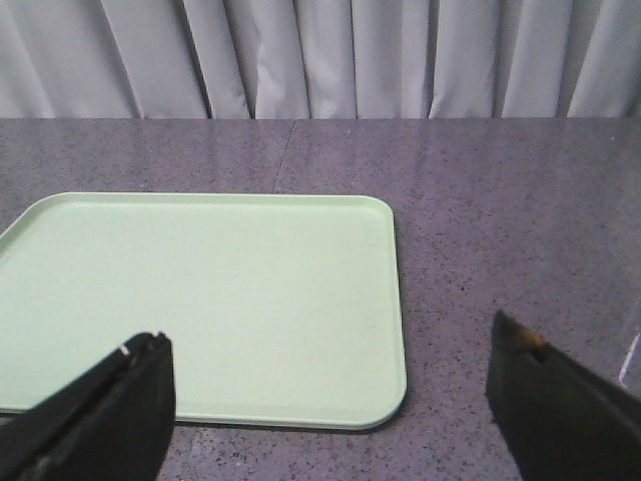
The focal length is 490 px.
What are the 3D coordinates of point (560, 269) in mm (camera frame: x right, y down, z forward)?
(211, 35, 432)

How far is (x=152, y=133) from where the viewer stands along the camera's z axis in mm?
703

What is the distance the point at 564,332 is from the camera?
1.222ft

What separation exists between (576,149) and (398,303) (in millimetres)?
376

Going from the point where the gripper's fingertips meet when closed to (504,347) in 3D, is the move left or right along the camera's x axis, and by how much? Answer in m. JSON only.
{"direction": "right", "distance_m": 0.037}

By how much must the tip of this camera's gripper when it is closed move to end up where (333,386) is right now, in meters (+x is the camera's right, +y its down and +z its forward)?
(0.008, 0.075, 0.221)

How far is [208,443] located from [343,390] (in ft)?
0.302

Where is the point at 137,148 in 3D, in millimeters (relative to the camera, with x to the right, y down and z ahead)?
(-241, -107, 665)

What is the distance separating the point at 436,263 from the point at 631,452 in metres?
0.385

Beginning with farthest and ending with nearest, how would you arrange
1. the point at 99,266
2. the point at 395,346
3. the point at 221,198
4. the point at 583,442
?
the point at 221,198, the point at 99,266, the point at 395,346, the point at 583,442

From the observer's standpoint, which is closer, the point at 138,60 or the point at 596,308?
the point at 596,308

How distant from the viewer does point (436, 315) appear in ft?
1.284

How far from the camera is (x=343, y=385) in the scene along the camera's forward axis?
13.29 inches

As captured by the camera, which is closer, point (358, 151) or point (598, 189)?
point (598, 189)

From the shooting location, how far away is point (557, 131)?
657 millimetres

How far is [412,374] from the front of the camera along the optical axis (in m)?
0.346

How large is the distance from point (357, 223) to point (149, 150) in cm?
32.5

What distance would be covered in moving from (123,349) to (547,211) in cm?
48.8

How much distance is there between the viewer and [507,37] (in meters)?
0.660

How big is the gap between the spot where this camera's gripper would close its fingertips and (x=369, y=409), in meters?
0.225

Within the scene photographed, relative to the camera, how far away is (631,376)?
338 millimetres

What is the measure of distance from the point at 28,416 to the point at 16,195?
1.908 feet

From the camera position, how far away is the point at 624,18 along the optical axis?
2.031ft

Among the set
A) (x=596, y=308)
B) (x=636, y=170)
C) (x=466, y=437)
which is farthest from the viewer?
(x=636, y=170)

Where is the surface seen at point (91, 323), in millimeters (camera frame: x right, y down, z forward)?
(-178, 74, 392)

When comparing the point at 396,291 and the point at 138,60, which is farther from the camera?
the point at 138,60

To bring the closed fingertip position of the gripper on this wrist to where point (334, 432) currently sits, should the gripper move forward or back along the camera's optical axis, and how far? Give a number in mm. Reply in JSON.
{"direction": "forward", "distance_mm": 196}
